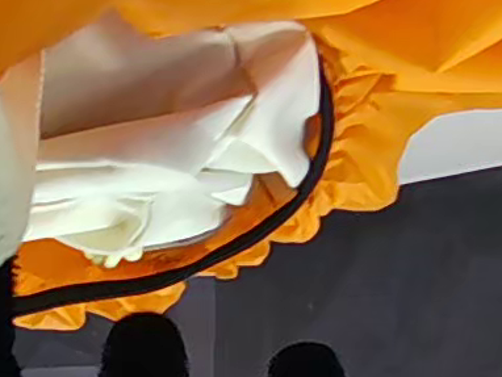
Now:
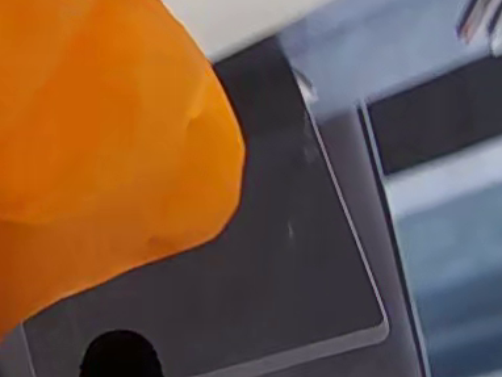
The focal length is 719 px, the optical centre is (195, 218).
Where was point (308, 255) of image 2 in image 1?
out of view
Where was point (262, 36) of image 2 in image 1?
out of view
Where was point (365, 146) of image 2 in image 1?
out of view
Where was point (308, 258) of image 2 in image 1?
out of view
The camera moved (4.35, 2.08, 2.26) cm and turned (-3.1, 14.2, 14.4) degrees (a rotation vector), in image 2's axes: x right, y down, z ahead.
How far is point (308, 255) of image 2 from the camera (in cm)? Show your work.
Same point in image 1: out of view, so can't triangulate
Depth ≈ 54.2 cm
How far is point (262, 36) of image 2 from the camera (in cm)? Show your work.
Same point in image 1: out of view, so can't triangulate
Depth ≈ 52.4 cm
